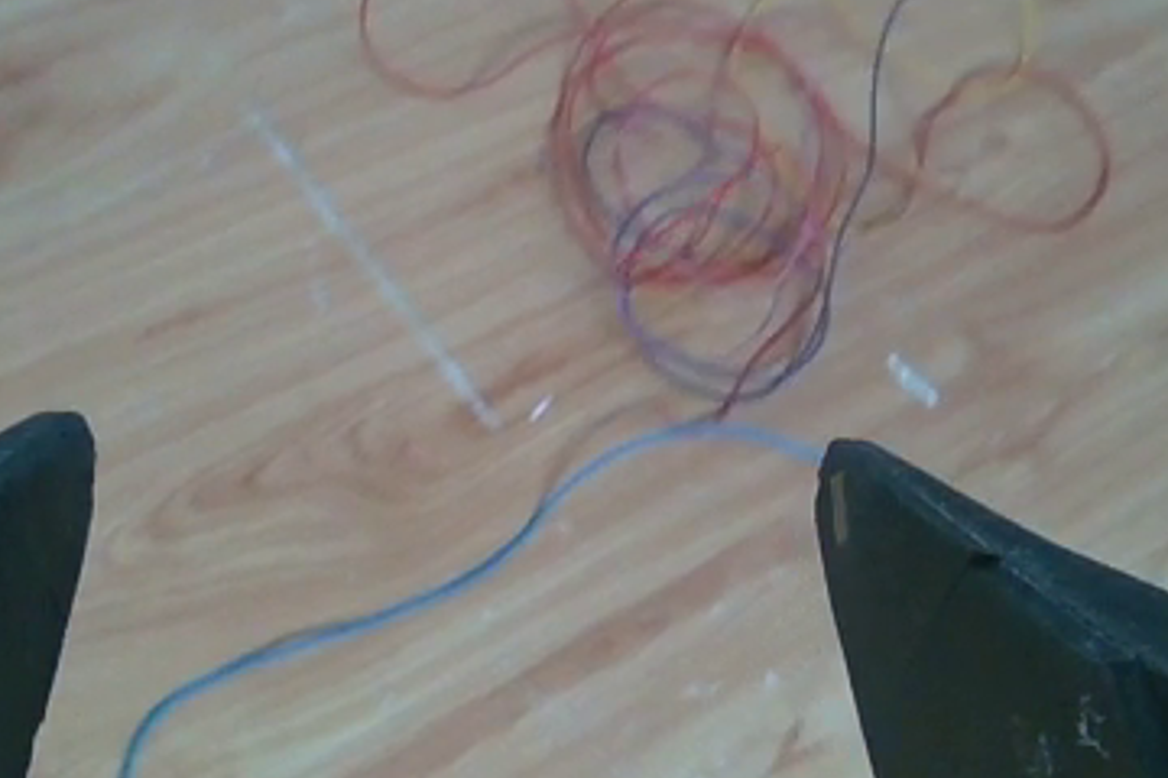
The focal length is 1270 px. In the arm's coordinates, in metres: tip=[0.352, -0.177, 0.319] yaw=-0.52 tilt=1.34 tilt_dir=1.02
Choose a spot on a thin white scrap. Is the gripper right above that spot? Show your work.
Thin white scrap: at (906, 374)
Going straight down, the gripper lands at: (334, 759)
Gap right in the picture ≈ 0.223 m
Gap up in the picture ≈ 0.156 m
Picture right, in the arm's axes = (cos(yaw), sin(yaw)) = (cos(-0.52), sin(-0.52)) = (0.868, -0.497)
Picture up, in the arm's axes = (-sin(yaw), cos(yaw)) = (0.497, 0.868)
Move = gap right * picture right + gap up * picture up = 0.223 * (0.868, -0.497) + 0.156 * (0.497, 0.868) = (0.271, 0.025) m
Target = tip + move = (0.352, -0.177) + (0.271, 0.025) = (0.623, -0.152) m
Distance to move = sqrt(0.271^2 + 0.025^2) = 0.272 m
Lined up (within 0.02 m)? 0.272 >= 0.02, so no
